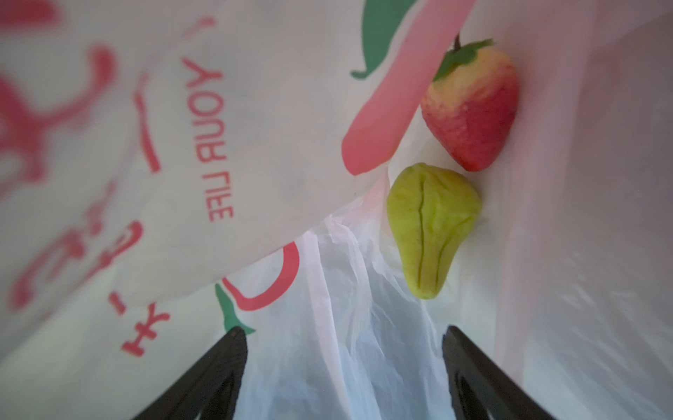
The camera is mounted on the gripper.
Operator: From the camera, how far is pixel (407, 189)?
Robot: Approx. 17.2cm
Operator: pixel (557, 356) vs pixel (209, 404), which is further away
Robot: Pixel (557, 356)
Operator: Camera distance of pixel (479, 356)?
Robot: Approx. 7.8cm
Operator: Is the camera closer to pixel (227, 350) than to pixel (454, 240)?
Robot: Yes
